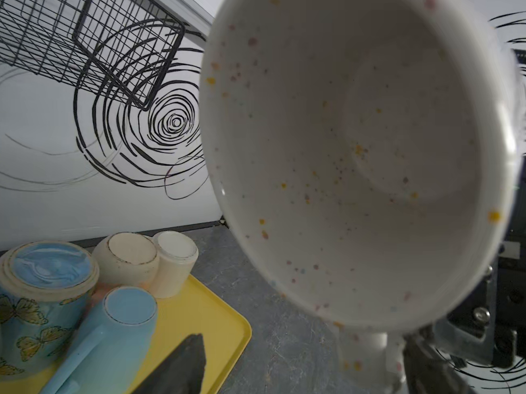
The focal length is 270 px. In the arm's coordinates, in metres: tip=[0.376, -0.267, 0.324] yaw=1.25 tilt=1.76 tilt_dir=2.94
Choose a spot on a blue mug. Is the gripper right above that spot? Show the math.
Blue mug: at (95, 374)
Going straight down, the gripper lands at: (301, 348)
Error right in the image ≈ -0.097 m
Error up in the image ≈ 0.164 m (measured in the arm's xy plane; from this camera angle, the point appears below the landing spot)
Image right, in the arm's axes = (cos(yaw), sin(yaw)) = (cos(1.25), sin(1.25)) = (0.315, 0.949)
Image up, in the arm's axes = (-sin(yaw), cos(yaw)) = (-0.949, 0.315)
Move = error right × image right + error up × image up = -0.097 × (0.315, 0.949) + 0.164 × (-0.949, 0.315) = (-0.186, -0.040) m
New position = tip + move = (0.376, -0.267) + (-0.186, -0.040) = (0.190, -0.307) m
Distance to move = √((-0.186)² + (-0.040)²) = 0.190 m
Lined up (within 0.02 m)? 0.190 ≥ 0.02, so no
